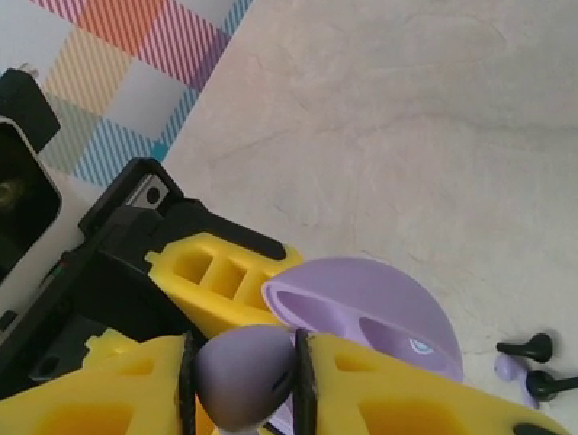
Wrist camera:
- fingertips to the black earbud located at (x=538, y=348), forward component along the tool axis only? I need it in m.
- Roughly 0.172 m.
- Is the black earbud located at (x=538, y=348) on the left or right of the gripper as seen in the photo?
- Confirmed: right.
- Fingertips to the lavender earbud located at (x=244, y=370), what's the distance? I need it in m.
- I'd put it at 0.010 m.
